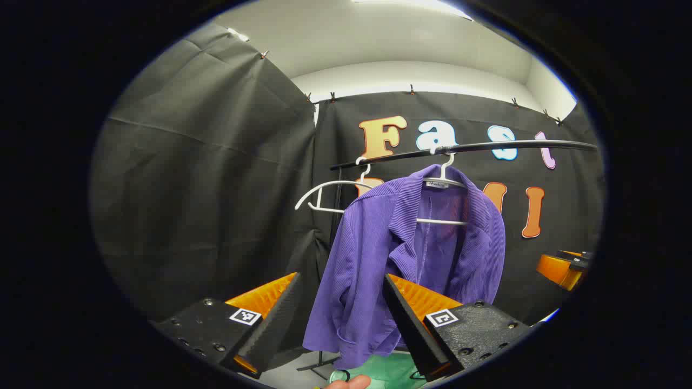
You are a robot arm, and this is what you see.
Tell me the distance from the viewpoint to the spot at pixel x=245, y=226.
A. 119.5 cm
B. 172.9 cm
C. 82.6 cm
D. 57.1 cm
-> D.
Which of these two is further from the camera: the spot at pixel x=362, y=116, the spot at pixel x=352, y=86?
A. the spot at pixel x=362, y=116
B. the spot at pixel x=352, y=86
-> B.
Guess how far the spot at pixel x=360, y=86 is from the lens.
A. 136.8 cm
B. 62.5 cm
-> A.
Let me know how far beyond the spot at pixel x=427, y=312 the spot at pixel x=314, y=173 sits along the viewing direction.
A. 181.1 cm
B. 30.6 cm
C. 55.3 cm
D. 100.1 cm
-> D.
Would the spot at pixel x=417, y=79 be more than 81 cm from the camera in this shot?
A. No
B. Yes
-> B.
